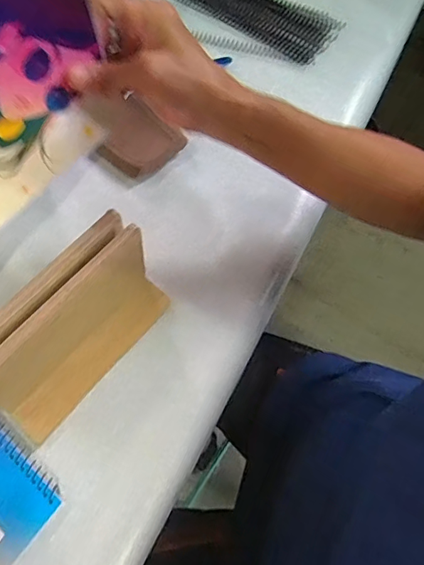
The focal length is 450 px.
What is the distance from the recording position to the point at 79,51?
0.849 ft

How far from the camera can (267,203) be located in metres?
0.477

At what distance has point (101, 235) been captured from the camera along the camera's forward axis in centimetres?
33.4

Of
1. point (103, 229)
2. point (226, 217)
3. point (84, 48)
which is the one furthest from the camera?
point (226, 217)

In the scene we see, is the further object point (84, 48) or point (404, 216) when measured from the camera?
point (404, 216)

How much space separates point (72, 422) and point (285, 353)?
0.321 metres

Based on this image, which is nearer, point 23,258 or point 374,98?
point 23,258

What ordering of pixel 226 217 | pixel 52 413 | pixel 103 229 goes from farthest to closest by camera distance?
pixel 226 217
pixel 52 413
pixel 103 229

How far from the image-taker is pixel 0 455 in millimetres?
369

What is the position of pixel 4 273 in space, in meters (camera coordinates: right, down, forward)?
(-0.201, -0.010, 0.422)

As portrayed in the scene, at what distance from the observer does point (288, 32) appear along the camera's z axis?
560 mm

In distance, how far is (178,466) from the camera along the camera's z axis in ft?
1.293

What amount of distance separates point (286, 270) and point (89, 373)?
209 mm

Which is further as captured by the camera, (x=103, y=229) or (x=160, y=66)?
(x=103, y=229)

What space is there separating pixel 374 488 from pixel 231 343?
0.152m

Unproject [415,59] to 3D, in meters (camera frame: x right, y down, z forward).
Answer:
(0.637, -0.705, 1.392)

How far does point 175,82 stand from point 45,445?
0.979 feet

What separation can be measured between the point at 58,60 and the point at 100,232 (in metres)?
0.128

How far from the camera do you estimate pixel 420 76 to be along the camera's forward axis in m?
1.449

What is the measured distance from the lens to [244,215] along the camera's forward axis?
1.557 feet

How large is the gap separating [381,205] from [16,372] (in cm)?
30.6

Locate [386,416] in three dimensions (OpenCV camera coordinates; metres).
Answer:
(0.111, 0.082, 0.332)

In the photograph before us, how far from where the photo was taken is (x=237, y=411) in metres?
0.653
